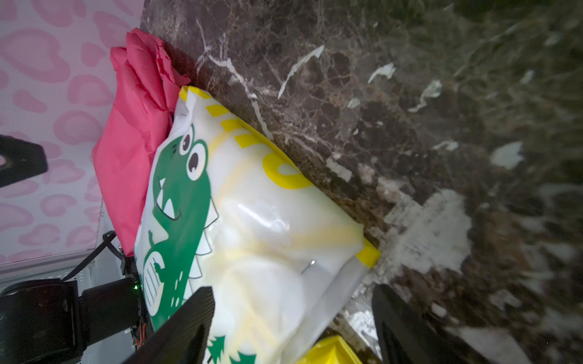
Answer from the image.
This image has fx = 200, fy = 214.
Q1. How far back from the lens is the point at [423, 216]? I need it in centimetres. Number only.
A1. 9.3

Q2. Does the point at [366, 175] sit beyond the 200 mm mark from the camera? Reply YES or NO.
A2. NO

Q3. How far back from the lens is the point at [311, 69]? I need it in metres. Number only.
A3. 0.130

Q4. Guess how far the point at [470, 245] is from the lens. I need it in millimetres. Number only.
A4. 83

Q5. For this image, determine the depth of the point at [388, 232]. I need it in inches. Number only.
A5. 4.0

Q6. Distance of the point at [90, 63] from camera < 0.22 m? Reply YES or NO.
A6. NO

